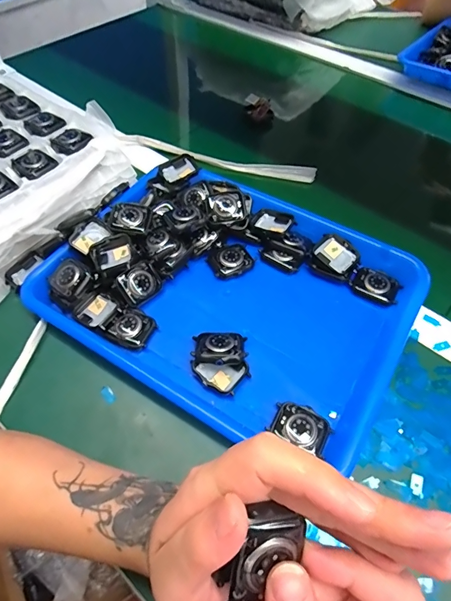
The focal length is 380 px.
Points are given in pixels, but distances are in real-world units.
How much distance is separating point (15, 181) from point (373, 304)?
15.20 inches

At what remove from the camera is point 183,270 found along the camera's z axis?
1.317 feet

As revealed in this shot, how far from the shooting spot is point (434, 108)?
2.070 ft

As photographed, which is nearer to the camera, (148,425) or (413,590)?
(413,590)

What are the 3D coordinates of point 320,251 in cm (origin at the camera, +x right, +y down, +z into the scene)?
(9.9, -5.1, 40.1)

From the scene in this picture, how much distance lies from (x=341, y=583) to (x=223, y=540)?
0.061 m

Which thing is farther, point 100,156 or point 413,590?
point 100,156

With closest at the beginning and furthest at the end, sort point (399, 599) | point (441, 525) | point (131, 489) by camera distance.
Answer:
point (441, 525)
point (399, 599)
point (131, 489)

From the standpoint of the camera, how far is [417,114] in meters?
0.644

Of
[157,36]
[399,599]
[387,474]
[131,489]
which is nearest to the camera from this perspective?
[399,599]

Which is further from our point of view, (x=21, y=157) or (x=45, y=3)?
(x=45, y=3)

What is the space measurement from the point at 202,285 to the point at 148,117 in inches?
28.66

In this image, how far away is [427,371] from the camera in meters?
0.345

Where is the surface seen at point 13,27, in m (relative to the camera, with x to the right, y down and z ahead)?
(-0.670, -0.865, 1.215)

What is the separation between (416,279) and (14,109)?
0.502 meters

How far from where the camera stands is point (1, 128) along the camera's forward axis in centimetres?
44.5

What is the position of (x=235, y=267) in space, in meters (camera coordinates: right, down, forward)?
(0.011, -0.034, 0.399)

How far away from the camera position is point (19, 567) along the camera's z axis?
0.800 meters

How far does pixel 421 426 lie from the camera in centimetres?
31.8

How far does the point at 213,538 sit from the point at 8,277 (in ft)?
1.180

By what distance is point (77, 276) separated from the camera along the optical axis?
36.5 cm

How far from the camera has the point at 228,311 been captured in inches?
14.96

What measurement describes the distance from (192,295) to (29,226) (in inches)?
7.10
